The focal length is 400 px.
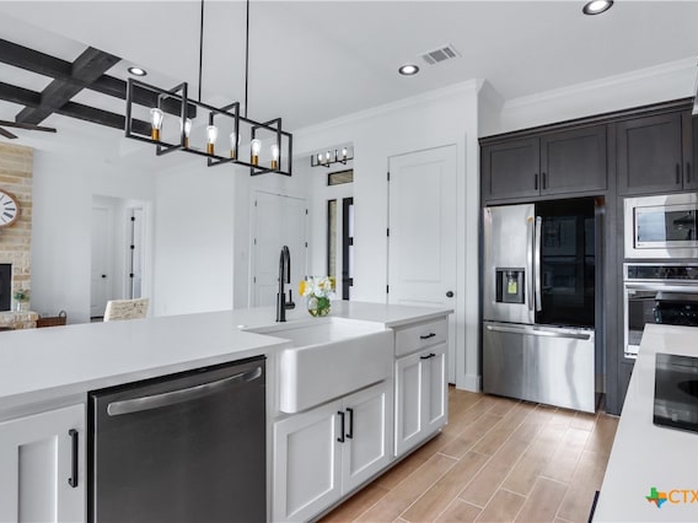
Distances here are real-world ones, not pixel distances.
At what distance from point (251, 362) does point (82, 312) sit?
6004 millimetres

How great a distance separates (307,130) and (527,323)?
3550mm

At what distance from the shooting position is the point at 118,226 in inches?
324

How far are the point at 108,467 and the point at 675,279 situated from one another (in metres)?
3.45

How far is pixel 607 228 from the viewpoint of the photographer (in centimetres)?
308

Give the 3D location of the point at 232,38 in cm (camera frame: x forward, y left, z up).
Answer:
(304, 88, 169)

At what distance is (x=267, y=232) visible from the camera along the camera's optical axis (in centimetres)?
621

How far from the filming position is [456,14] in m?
2.73

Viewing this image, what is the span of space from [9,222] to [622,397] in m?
7.17

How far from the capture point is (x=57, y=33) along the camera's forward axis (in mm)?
3046

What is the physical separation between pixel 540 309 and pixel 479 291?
571 mm

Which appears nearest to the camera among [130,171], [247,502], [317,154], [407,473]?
[247,502]

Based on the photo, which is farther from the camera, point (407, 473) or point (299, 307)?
point (299, 307)

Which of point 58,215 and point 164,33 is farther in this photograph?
point 58,215

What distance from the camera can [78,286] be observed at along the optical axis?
616 cm

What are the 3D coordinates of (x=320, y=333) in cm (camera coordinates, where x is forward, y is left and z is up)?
(230, 16, -41)

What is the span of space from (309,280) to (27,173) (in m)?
5.54

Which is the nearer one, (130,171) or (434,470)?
(434,470)

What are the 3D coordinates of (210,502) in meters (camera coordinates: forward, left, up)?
(1.37, 0.47, -0.82)

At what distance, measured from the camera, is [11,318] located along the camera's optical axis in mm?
5036

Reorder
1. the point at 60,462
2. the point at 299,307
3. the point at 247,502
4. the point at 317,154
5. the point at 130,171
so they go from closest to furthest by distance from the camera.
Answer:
the point at 60,462 → the point at 247,502 → the point at 299,307 → the point at 317,154 → the point at 130,171

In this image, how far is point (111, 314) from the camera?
4.09 meters

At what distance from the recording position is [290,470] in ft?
5.32
